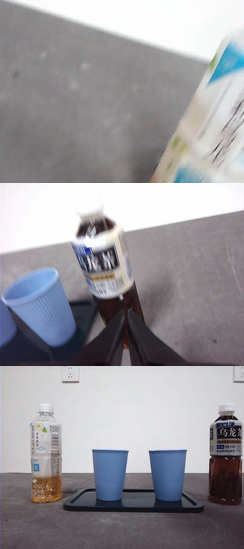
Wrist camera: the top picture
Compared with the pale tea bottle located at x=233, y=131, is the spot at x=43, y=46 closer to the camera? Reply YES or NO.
NO
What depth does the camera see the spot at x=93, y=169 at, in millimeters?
It's about 347 mm away.
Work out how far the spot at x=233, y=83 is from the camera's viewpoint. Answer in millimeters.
I'd say 210 mm.
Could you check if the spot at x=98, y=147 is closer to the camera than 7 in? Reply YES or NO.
NO
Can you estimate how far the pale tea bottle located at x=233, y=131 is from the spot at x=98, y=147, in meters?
About 0.195 m.
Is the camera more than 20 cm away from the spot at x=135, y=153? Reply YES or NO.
YES
